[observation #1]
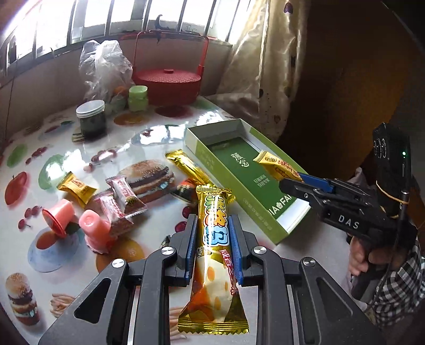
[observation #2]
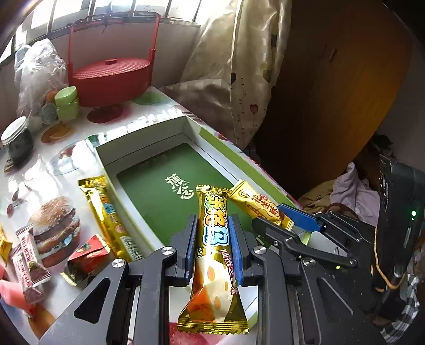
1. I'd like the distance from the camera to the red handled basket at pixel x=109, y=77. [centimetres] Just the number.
23.4
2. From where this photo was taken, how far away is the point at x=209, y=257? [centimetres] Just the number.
8.7
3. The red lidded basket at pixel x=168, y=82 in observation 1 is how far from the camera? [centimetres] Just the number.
37.0
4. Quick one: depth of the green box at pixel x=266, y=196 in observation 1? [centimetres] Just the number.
26.4
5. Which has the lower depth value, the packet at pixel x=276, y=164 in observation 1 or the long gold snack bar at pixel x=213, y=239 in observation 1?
long gold snack bar
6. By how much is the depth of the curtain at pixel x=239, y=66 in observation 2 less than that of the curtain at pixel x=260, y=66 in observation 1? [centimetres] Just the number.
9.8
